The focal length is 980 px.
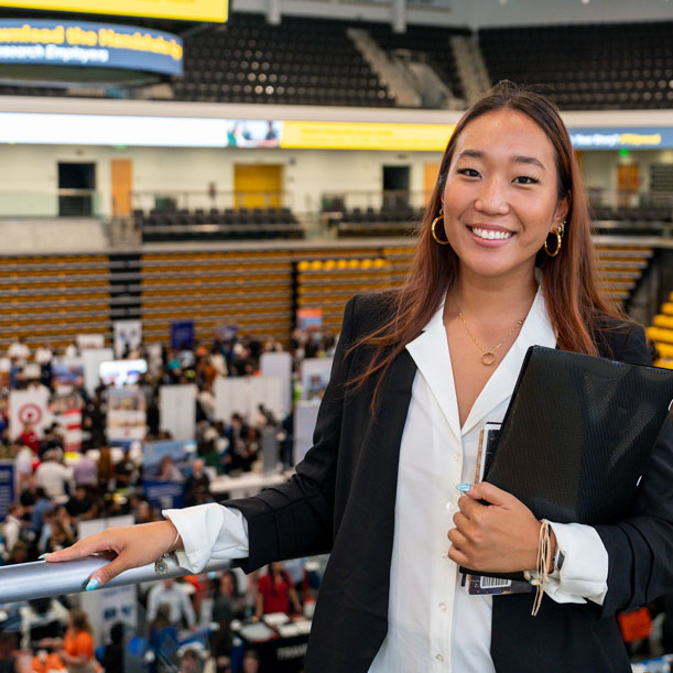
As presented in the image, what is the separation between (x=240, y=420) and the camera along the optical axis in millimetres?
10311

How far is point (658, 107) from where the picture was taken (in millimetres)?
22367

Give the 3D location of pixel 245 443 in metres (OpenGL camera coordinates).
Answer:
(-0.94, -1.10, -10.13)

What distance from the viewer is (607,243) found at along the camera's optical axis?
71.5ft

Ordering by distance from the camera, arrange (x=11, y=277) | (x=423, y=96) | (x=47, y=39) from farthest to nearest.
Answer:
1. (x=423, y=96)
2. (x=11, y=277)
3. (x=47, y=39)

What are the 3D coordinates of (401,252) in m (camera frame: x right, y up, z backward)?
(1.41, 1.81, -21.24)

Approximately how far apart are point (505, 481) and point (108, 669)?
36.4 inches

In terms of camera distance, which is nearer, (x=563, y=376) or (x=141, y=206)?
(x=563, y=376)

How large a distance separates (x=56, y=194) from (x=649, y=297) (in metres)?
12.9

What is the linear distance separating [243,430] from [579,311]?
892 centimetres

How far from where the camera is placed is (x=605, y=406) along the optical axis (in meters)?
1.22

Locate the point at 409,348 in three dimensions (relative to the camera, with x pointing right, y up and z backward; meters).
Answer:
(0.10, -0.02, -1.40)

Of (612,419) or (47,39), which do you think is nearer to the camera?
(612,419)

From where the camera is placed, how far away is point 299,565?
2.94 m

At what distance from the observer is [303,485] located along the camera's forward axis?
1527mm

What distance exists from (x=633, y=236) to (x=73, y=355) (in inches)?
543

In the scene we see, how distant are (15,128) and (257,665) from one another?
57.7 feet

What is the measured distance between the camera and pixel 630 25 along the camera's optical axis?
24.7 meters

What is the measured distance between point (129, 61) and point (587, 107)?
1490 cm

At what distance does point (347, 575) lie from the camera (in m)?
1.38

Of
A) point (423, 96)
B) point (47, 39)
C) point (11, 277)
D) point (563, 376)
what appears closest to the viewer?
point (563, 376)

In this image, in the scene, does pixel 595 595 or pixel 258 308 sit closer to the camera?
pixel 595 595

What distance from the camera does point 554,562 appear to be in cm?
121
